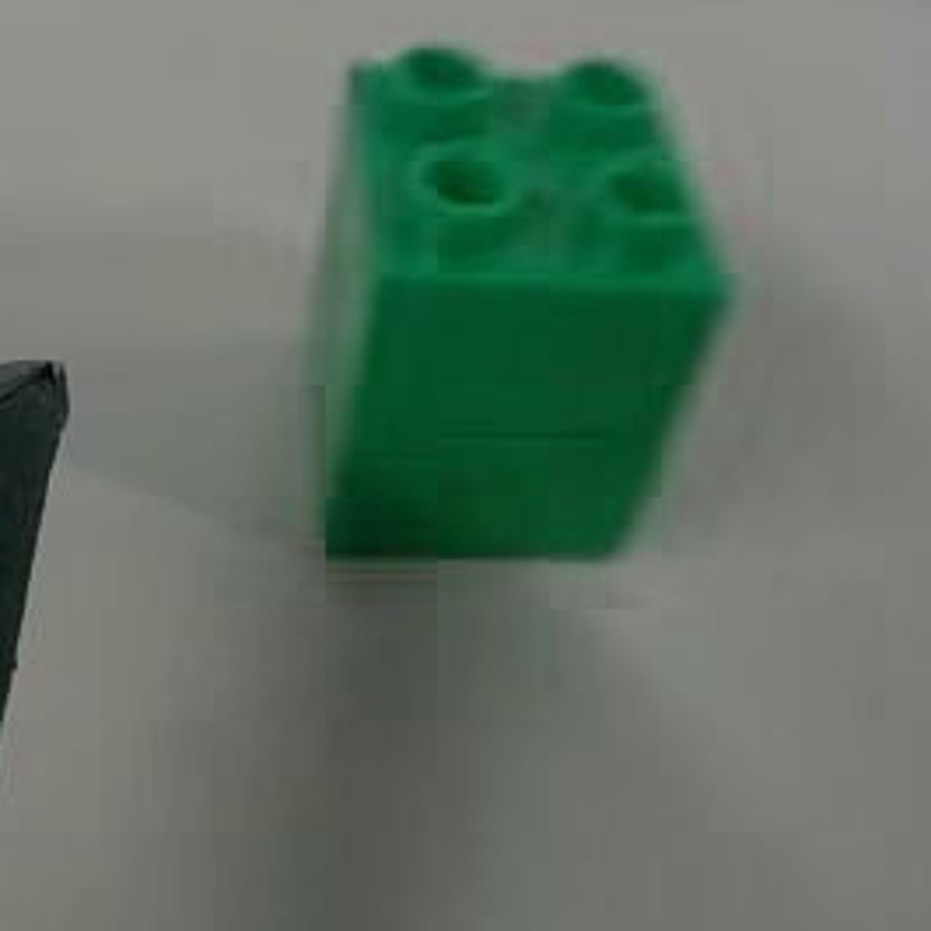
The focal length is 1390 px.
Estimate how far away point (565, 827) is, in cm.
11.8
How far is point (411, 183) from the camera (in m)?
0.123
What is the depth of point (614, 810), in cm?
12.0
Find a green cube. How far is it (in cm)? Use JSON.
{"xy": [519, 309], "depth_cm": 12.0}
